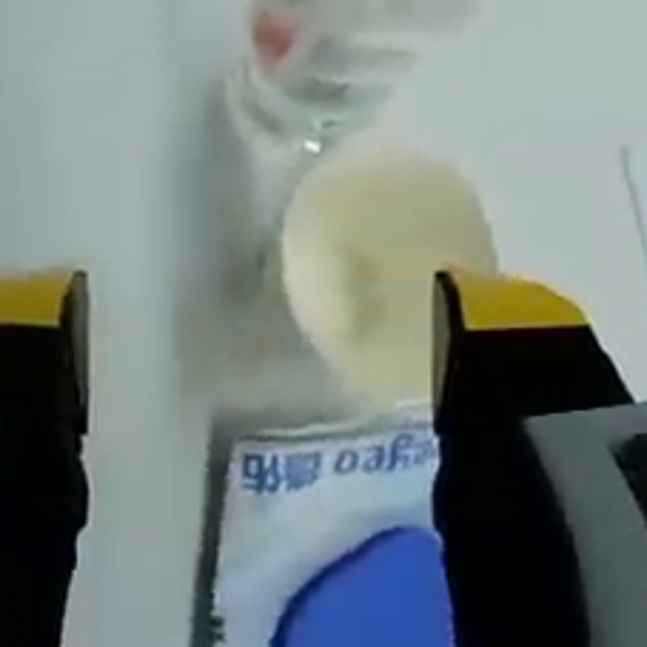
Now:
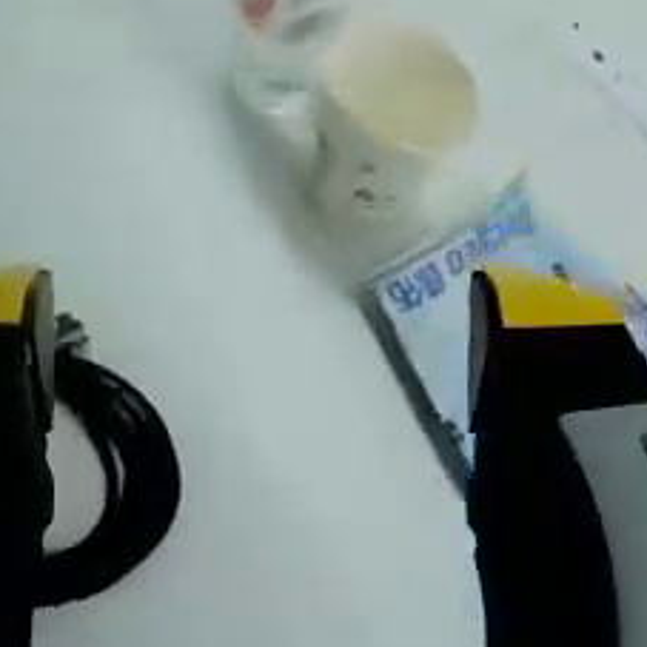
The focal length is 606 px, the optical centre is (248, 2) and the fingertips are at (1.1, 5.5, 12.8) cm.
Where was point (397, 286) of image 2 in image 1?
[257, 461]
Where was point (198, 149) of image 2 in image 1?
[145, 166]
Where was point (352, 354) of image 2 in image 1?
[170, 513]
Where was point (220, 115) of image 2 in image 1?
[193, 123]
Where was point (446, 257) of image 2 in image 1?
[336, 453]
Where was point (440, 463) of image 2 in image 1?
out of view
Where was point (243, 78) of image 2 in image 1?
[237, 88]
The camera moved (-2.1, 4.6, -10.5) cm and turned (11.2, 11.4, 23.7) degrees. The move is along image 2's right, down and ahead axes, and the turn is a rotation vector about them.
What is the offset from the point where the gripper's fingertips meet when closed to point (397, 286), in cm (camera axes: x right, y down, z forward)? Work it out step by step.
Match in image 1: (257, 461)
Lens distortion: too large to triangulate
Estimated depth ≈ 23.4 cm
Right of the camera ≈ 6.4 cm
Down from the camera ≈ 12.2 cm
From the fingertips = (right, down, depth) − fingertips = (6.4, 12.2, 23.4) − (1.1, 5.5, 12.8) = (5.3, 6.7, 10.6) cm
If I closed now, would that point be between the fingertips? no
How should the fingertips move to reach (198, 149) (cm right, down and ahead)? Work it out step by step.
Match in image 1: (145, 166)
Lens distortion: small
With the camera's turn undone = (145, 166) rotated by (-11.2, -11.4, -23.7) degrees = (117, 369)
Disparity in y = 369 − 149 = 220 px
Pixels from centre = 369 − 2 = 367 px
Depth = (focal length × move down − pixels from centre × move ahead) / disparity = (606 × 4.6 − 367 × (-10.5)) / 220 = (2787.6 − (-3853.5)) / 220 = 6641.1 / 220 = 30.2 cm
Right of the camera ≈ -2.6 cm
Down from the camera ≈ 7.5 cm
From the fingertips = (right, down, depth) − fingertips = (-2.6, 7.5, 30.2) − (1.1, 5.5, 12.8) = (-3.7, 2.0, 17.4) cm
If I closed now, would that point be between the fingertips? no
